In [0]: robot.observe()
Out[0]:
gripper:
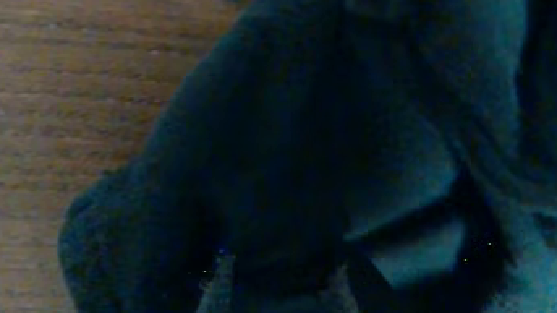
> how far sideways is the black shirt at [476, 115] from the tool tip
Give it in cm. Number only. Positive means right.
4.0
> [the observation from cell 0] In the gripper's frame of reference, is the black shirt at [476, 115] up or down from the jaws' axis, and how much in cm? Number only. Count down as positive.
-2.4
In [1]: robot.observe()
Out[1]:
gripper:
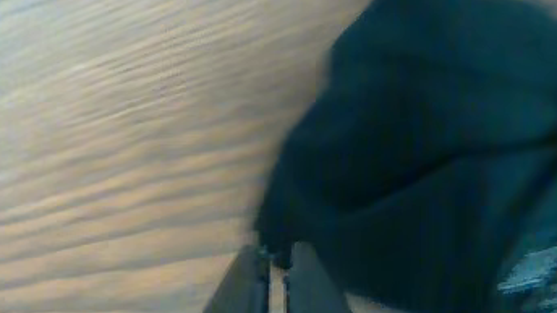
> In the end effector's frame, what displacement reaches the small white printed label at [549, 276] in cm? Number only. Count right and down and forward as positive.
10.2, 7.2, 6.7
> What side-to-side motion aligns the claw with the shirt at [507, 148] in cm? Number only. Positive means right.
9.4
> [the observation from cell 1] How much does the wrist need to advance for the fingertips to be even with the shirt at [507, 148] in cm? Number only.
10.3
